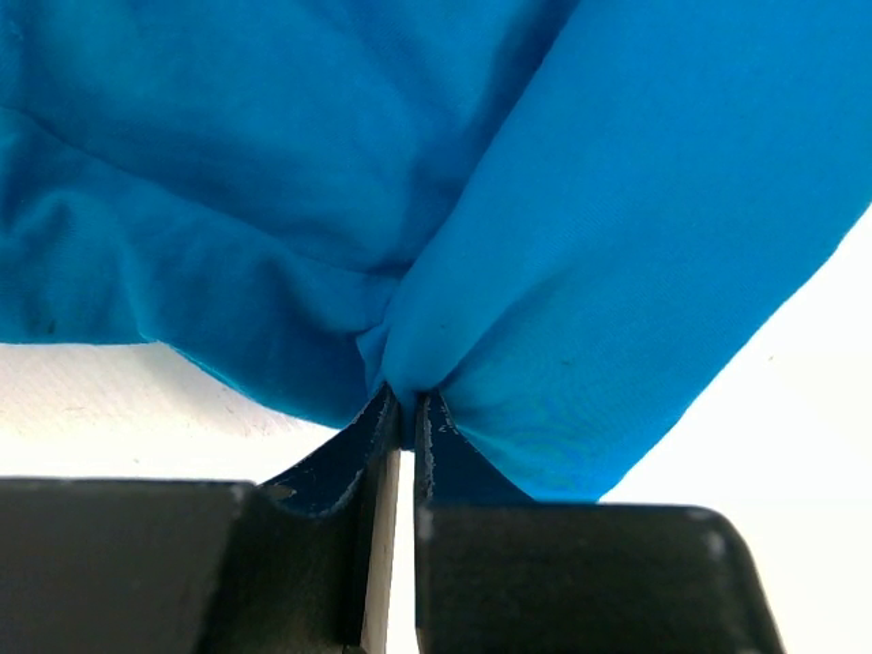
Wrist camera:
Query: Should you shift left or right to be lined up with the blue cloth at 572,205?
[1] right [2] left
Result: 1
